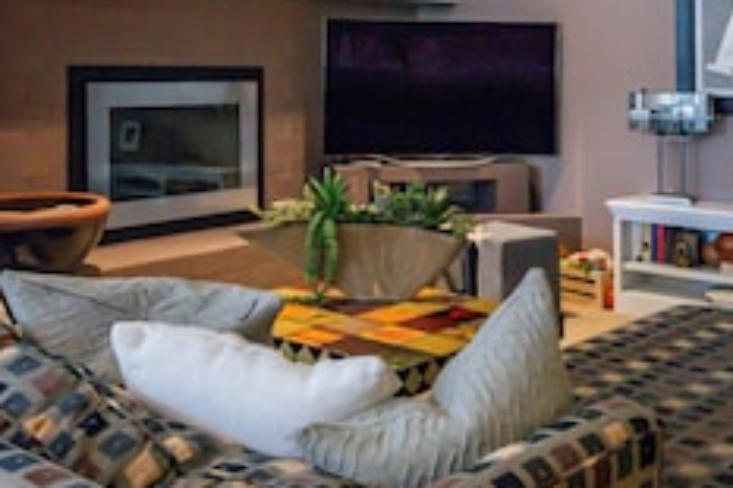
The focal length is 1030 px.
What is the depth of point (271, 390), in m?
1.386
